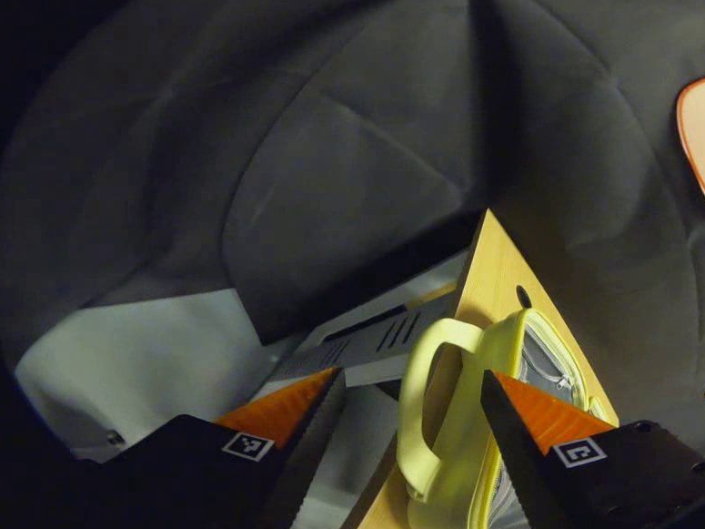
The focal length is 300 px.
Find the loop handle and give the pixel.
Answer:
(424, 406)

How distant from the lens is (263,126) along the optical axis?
41.6 cm

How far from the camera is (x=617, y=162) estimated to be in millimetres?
299

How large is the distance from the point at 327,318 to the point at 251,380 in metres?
0.342

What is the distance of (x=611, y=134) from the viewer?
277mm

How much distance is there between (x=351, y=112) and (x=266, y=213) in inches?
10.76

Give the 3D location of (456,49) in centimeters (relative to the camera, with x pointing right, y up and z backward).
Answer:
(13.1, 36.9, -30.4)

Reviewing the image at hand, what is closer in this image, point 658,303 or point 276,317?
point 658,303

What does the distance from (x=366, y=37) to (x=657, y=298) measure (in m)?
0.786

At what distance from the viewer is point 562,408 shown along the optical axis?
81mm

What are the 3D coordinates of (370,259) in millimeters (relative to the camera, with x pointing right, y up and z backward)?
(41, 14, -658)

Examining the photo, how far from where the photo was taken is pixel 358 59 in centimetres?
33.1

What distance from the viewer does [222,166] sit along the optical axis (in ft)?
1.517

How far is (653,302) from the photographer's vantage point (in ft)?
1.205

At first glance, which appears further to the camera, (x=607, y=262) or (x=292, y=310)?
(x=292, y=310)

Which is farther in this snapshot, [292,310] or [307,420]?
[292,310]

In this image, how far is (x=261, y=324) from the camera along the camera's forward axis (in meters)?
0.861

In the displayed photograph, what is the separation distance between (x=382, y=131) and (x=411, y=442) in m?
0.475
